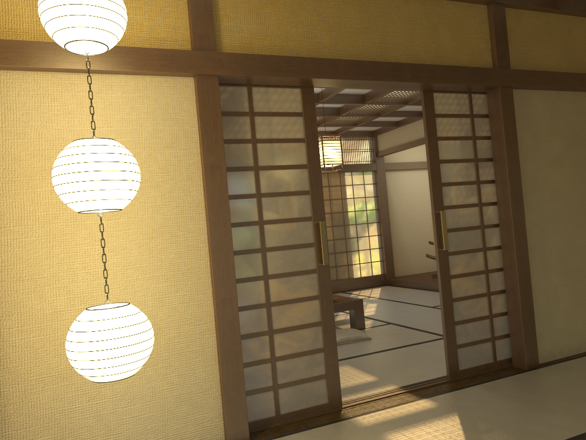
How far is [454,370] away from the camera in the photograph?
3899 millimetres

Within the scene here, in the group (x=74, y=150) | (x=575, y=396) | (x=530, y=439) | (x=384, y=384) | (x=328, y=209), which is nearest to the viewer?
(x=74, y=150)

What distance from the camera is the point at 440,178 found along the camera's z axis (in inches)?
155

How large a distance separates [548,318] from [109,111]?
3.67 metres

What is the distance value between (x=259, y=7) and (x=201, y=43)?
0.51m

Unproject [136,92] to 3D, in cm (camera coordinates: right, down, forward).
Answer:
(-91, -74, 294)

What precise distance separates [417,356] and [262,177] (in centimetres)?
235

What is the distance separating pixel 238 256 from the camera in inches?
129

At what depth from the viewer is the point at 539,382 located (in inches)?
143

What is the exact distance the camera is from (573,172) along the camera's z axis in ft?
14.3

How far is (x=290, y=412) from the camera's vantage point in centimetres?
336

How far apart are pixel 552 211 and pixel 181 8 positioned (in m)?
3.30

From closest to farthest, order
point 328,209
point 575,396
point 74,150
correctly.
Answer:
point 74,150, point 575,396, point 328,209

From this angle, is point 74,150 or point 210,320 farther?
point 210,320

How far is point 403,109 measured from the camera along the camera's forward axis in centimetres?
815

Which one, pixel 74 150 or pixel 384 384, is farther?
pixel 384 384

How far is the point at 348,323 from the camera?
6386 millimetres

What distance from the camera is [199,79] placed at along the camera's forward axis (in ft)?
9.99

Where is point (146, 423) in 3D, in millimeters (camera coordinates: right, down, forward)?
(-831, 1149, 2874)

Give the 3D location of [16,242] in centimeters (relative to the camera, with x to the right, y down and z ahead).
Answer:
(-145, 12, 266)

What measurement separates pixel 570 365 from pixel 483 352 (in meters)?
0.66

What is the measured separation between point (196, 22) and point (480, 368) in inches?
129

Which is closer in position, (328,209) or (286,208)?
(286,208)
